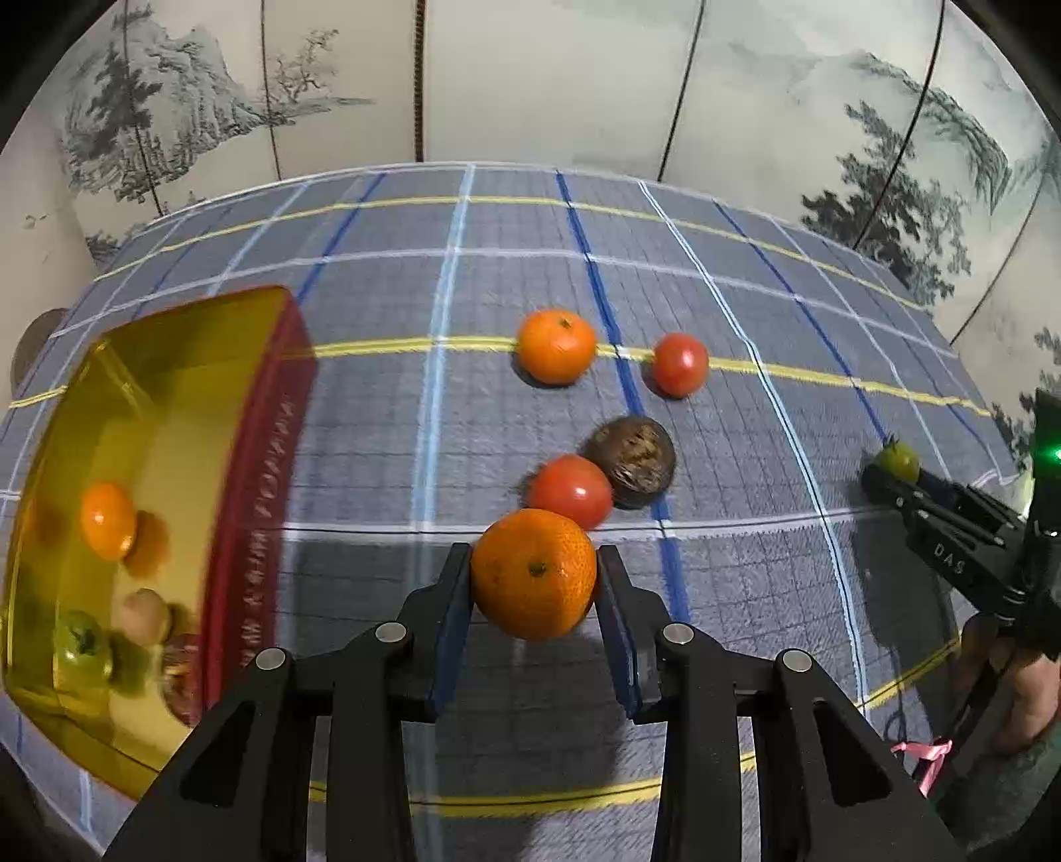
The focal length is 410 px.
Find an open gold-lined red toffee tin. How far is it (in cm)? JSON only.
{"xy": [266, 465], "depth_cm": 13.7}
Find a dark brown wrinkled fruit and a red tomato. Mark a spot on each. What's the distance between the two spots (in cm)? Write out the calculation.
Dark brown wrinkled fruit: pixel (630, 461), depth ≈ 15.9 cm
Red tomato: pixel (571, 491), depth ≈ 14.6 cm
Gap in the image plane ≈ 2.7 cm
Depth gap = 15.9 − 14.6 = 1.3 cm
Distance = √(gap in the image plane² + depth gap²) = √(2.7² + 1.3²) = 3.0 cm
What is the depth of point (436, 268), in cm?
25.9
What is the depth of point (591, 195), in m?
0.365
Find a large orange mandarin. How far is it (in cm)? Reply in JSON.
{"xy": [534, 574], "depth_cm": 9.9}
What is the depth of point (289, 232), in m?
0.288
